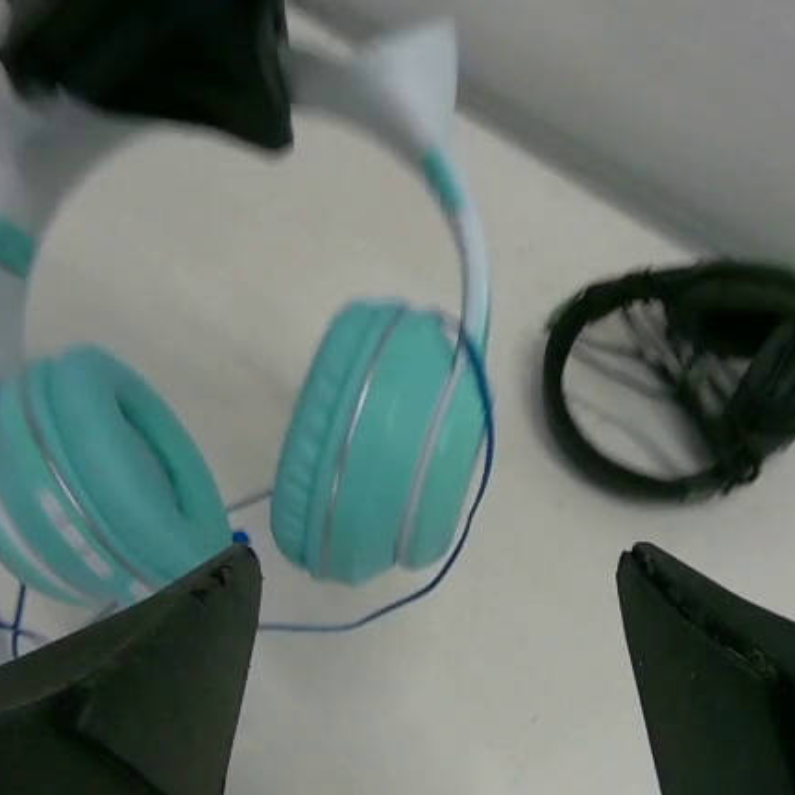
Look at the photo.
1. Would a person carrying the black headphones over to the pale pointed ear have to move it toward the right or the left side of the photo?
left
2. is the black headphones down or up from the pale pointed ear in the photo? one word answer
down
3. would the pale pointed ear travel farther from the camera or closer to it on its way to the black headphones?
farther
